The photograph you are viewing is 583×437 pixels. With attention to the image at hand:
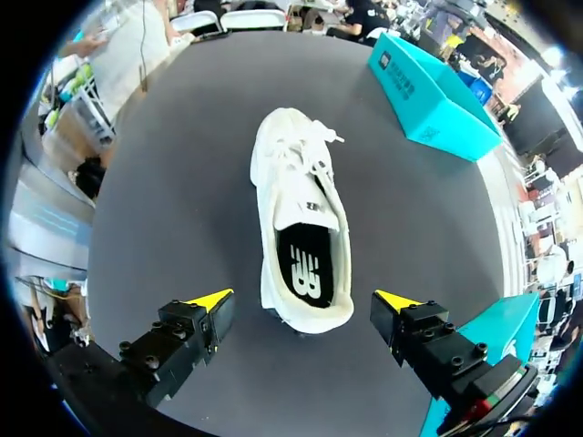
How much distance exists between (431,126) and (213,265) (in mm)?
456

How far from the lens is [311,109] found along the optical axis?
1.055 ft

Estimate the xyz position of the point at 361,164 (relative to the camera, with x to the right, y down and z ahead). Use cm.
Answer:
(9.5, -10.0, 30.1)

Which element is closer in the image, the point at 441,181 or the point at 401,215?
the point at 401,215

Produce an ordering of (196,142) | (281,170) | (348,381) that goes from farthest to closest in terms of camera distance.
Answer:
(196,142)
(348,381)
(281,170)

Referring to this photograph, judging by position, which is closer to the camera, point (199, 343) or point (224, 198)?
point (199, 343)

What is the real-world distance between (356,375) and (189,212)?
0.33 m

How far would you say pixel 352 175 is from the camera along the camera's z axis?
0.955 feet

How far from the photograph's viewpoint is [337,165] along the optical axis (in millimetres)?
292

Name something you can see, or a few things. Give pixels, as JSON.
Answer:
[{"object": "white shoe", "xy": [301, 209]}]

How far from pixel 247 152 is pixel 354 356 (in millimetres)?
339

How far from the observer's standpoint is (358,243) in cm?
26.1

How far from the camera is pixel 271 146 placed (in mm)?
192

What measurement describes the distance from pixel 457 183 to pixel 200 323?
1.699 ft

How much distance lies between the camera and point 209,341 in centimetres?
7.9

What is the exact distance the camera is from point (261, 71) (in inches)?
13.54

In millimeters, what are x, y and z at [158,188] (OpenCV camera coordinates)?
(-230, -57, 234)

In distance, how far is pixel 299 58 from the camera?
1.261 feet
